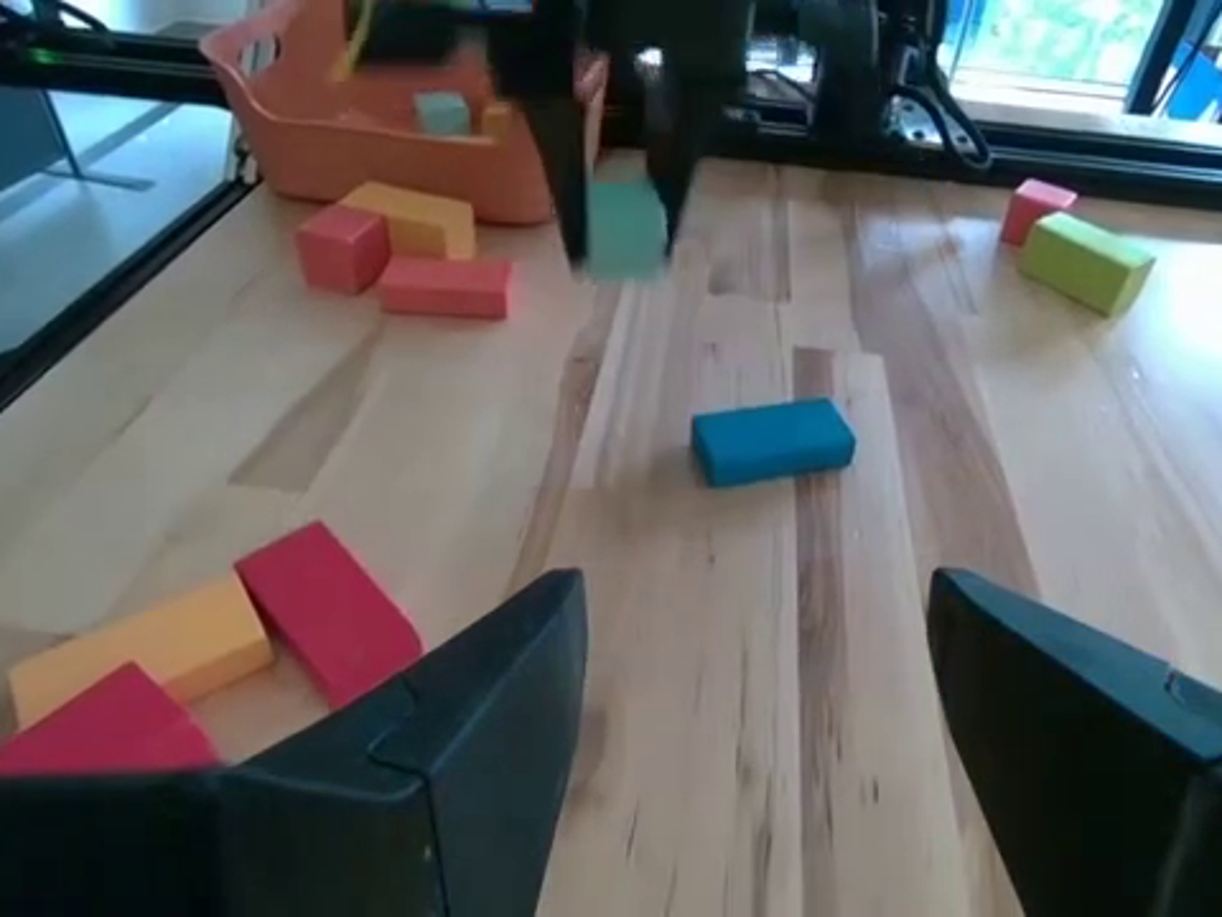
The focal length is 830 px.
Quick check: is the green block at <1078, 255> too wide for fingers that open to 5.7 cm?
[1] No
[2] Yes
1
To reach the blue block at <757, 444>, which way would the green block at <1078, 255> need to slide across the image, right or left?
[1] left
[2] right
1
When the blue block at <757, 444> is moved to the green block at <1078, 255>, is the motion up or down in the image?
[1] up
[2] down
1
